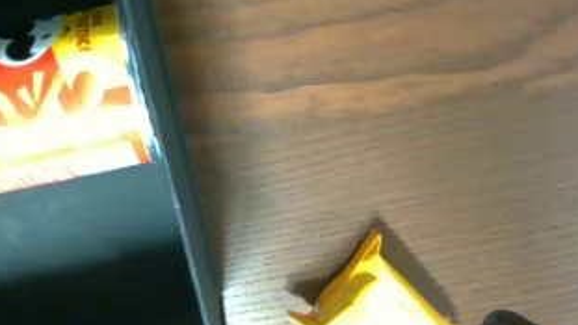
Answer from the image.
Along the viewing direction, how far away is the surface at (x=476, y=208) (mm)? Number only.
Answer:
327
Estimate depth: the surface at (x=500, y=249). Measure in mm. Number only.
Answer:
335
Between the surface at (x=523, y=288) and the surface at (x=171, y=78), what's closest to the camera?
Answer:
surface at (x=171, y=78)
I want to know how far the surface at (x=419, y=218) is from the camera. Measure in mm. Number only.
Answer:
323
Length of the straight line joining the surface at (x=523, y=288) and the surface at (x=305, y=49) (mm)? Number only.
Answer:
174
